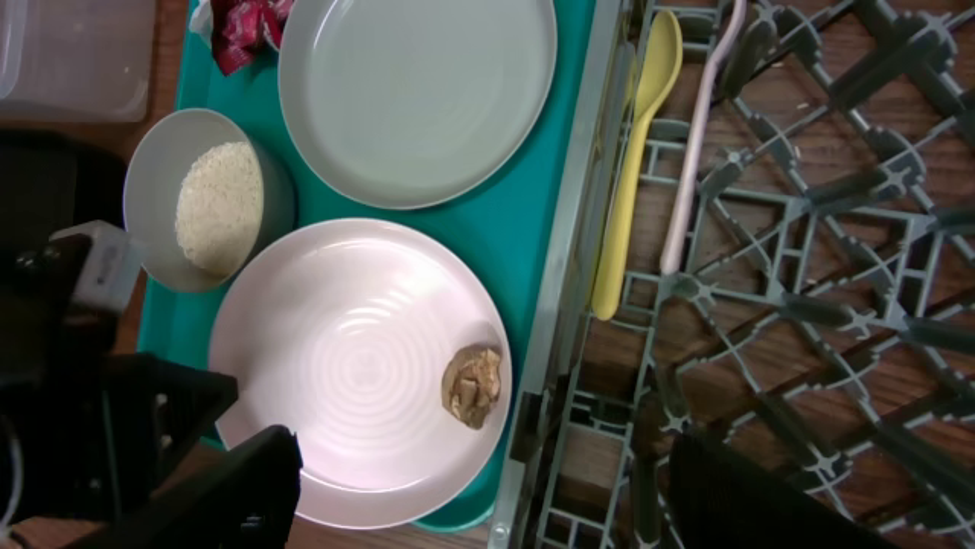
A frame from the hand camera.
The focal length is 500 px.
<question>If this image were spun half a turn, would the gripper appear left of the red wrapper?</question>
<answer>Yes.</answer>
<question>Suppose the image is mirrored across its horizontal midline. Is the red wrapper then left or right of centre?</question>
<answer>Left.</answer>
